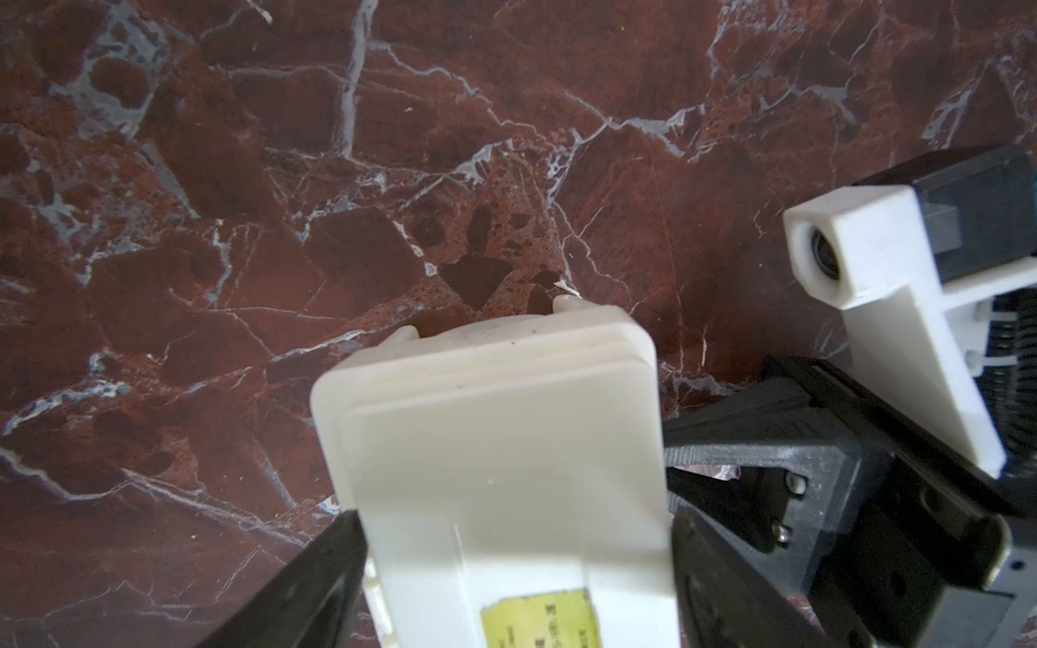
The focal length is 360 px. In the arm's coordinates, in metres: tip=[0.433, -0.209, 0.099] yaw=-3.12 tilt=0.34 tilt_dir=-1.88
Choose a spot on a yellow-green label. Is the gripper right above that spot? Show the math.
Yellow-green label: at (549, 619)
Spot straight below the gripper: (517, 527)
Offset right in the image ~ 0.007 m
Offset up in the image ~ -0.017 m
Image right, in the arm's axes = (cos(yaw), sin(yaw)) = (cos(-3.12), sin(-3.12)) = (-1.000, -0.022)
Image up, in the arm's axes = (-sin(yaw), cos(yaw)) = (0.022, -1.000)
Move = offset right * image right + offset up * image up = 0.007 * (-1.000, -0.022) + (-0.017) * (0.022, -1.000) = (-0.007, 0.017) m
New position = tip + move = (0.433, -0.209) + (-0.007, 0.017) = (0.426, -0.192) m
Distance to move = sqrt((-0.007)**2 + 0.017**2) = 0.018 m
Lined up (within 0.02 m)? 0.018 < 0.02, so yes
